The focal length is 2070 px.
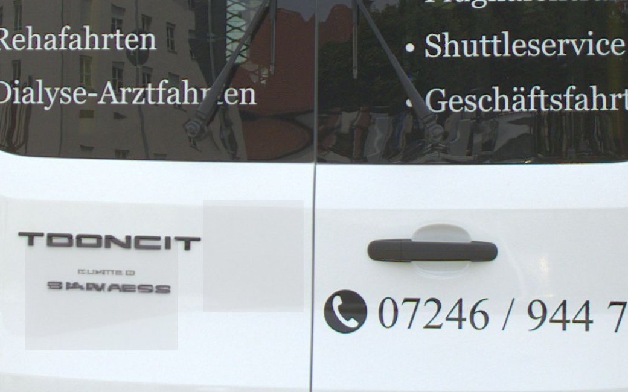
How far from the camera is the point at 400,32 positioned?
149 inches

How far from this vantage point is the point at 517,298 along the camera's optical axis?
12.4ft

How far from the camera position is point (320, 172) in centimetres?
383

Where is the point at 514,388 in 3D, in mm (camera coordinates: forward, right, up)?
(3768, 362, -347)

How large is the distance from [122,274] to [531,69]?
0.85 meters

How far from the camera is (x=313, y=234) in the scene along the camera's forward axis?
3694 millimetres

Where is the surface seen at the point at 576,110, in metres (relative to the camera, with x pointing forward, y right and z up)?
(3.91, 0.49, 0.16)

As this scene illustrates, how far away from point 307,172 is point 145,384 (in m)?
0.50

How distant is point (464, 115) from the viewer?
378 cm

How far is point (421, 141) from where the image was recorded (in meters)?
3.81

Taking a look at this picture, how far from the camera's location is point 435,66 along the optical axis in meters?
3.79

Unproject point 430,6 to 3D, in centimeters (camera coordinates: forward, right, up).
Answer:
(395, 22, 36)

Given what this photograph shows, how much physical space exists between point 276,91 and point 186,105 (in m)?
0.31

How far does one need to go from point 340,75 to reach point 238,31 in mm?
290

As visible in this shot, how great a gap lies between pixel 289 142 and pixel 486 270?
0.43m

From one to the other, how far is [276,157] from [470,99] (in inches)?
14.6

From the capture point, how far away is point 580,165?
3887 millimetres

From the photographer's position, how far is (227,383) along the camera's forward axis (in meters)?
3.84
